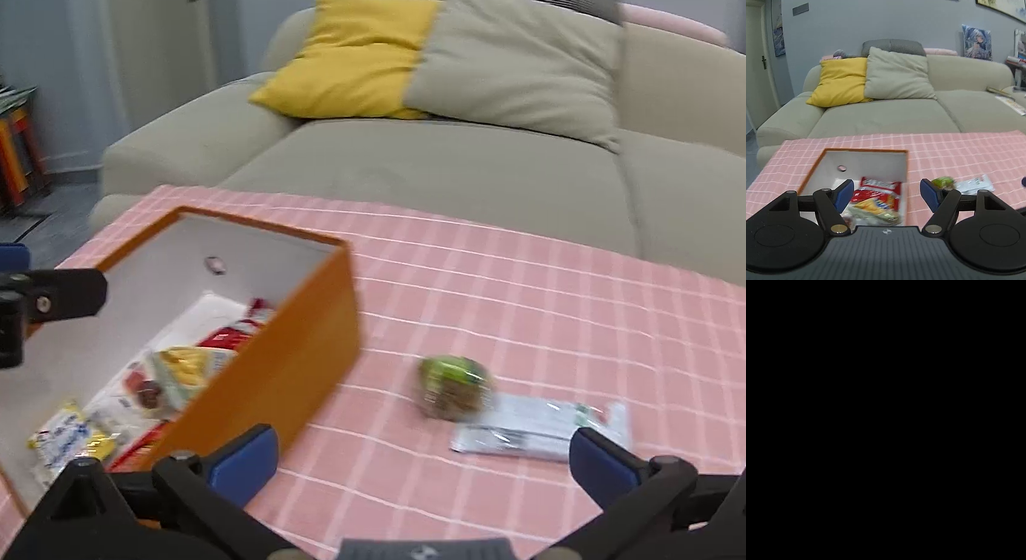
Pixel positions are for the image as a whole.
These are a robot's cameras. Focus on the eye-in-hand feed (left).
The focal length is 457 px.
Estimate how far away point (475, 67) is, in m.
0.818
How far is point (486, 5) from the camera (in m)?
0.842
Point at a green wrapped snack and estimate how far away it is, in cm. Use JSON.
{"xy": [450, 386], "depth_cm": 33.1}
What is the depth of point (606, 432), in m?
0.331
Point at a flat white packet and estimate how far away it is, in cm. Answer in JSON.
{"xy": [538, 426], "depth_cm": 33.8}
